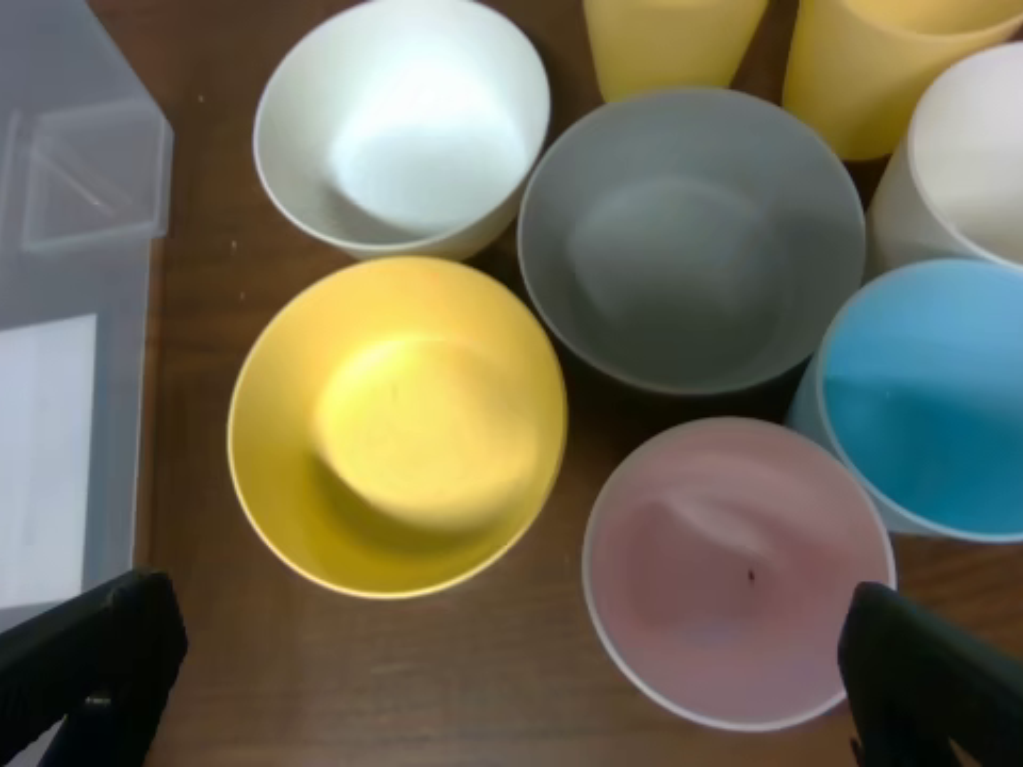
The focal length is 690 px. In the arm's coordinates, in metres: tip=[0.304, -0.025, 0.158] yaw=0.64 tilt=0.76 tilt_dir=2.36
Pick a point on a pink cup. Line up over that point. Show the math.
Pink cup: at (736, 540)
Spot straight below the gripper: (564, 618)
Offset right in the picture: about 0.063 m
Offset up in the picture: about 0.027 m
Picture right, in the arm's axes = (cos(yaw), sin(yaw)) = (cos(0.64), sin(0.64)) = (0.802, 0.597)
Picture up, in the arm's axes = (-sin(yaw), cos(yaw)) = (-0.597, 0.802)
Move = offset right * picture right + offset up * picture up = 0.063 * (0.802, 0.597) + 0.027 * (-0.597, 0.802) = (0.034, 0.059) m
New position = tip + move = (0.304, -0.025) + (0.034, 0.059) = (0.338, 0.034) m
Length of the move = sqrt(0.034^2 + 0.059^2) = 0.068 m
Lined up before moving (within 0.02 m)? 0.068 >= 0.02, so no
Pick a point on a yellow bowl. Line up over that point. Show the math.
Yellow bowl: at (395, 416)
Spot straight below the gripper: (564, 618)
Offset right in the picture: about -0.066 m
Offset up in the picture: about 0.077 m
Picture right, in the arm's axes = (cos(yaw), sin(yaw)) = (cos(0.64), sin(0.64)) = (0.802, 0.597)
Picture up, in the arm's axes = (-sin(yaw), cos(yaw)) = (-0.597, 0.802)
Move = offset right * picture right + offset up * picture up = -0.066 * (0.802, 0.597) + 0.077 * (-0.597, 0.802) = (-0.099, 0.022) m
New position = tip + move = (0.304, -0.025) + (-0.099, 0.022) = (0.205, -0.003) m
Length of the move = sqrt((-0.099)^2 + 0.022^2) = 0.101 m
Lined up before moving (within 0.02 m)? 0.101 >= 0.02, so no
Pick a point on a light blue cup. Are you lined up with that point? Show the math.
Light blue cup: at (968, 395)
Spot straight below the gripper: (564, 618)
Offset right in the picture: about 0.139 m
Offset up in the picture: about 0.071 m
Picture right, in the arm's axes = (cos(yaw), sin(yaw)) = (cos(0.64), sin(0.64)) = (0.802, 0.597)
Picture up, in the arm's axes = (-sin(yaw), cos(yaw)) = (-0.597, 0.802)
Move = offset right * picture right + offset up * picture up = 0.139 * (0.802, 0.597) + 0.071 * (-0.597, 0.802) = (0.069, 0.140) m
New position = tip + move = (0.304, -0.025) + (0.069, 0.140) = (0.373, 0.115) m
Length of the move = sqrt(0.069^2 + 0.140^2) = 0.156 m
Lined up (within 0.02 m)? 0.156 >= 0.02, so no
